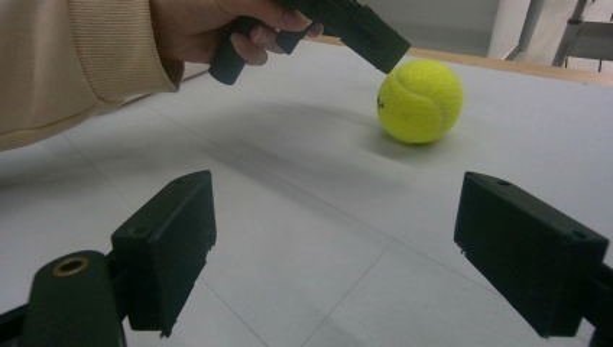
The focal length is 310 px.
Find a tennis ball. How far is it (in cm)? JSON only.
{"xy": [419, 97], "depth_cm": 22.7}
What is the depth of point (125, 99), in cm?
26.2
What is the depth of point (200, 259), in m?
0.089
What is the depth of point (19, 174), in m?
0.289
